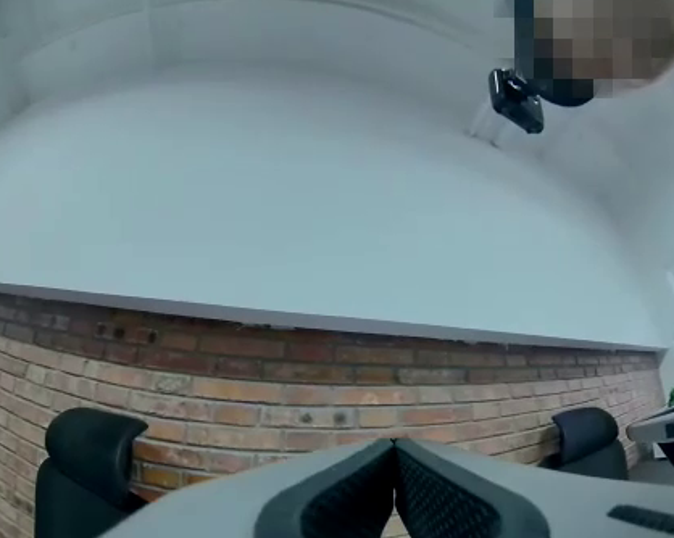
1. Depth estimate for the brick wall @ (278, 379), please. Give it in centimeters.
58.7cm.
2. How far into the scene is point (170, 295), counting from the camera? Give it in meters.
0.534m.
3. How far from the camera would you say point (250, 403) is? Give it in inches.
21.4in.
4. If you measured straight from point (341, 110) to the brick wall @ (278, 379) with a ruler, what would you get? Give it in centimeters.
124.0cm.
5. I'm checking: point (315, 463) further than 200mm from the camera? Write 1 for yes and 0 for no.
0
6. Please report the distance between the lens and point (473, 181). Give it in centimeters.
104.4cm.
